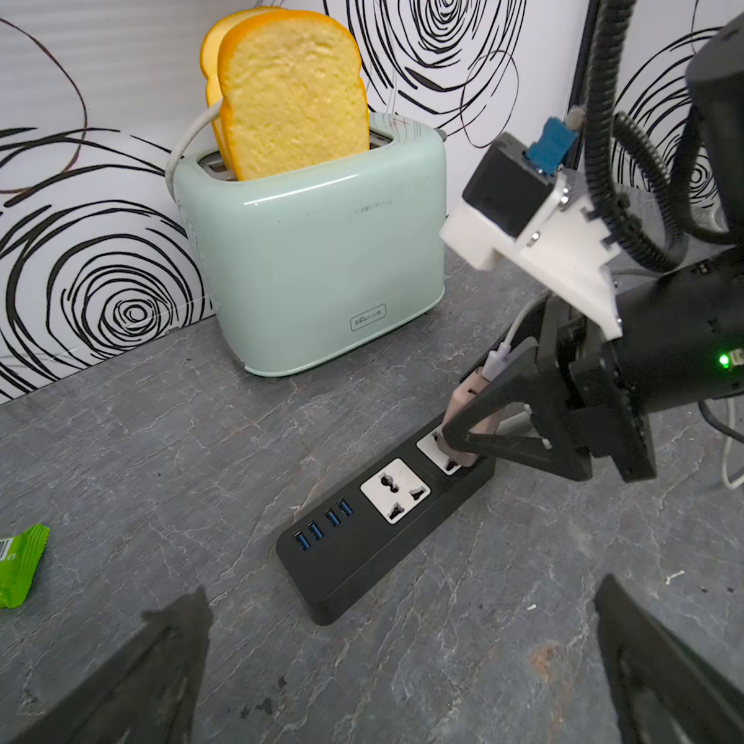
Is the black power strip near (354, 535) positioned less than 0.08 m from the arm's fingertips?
Nope
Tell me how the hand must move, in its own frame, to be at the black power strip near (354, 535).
Left by 0.026 m; down by 0.103 m; forward by 0.118 m
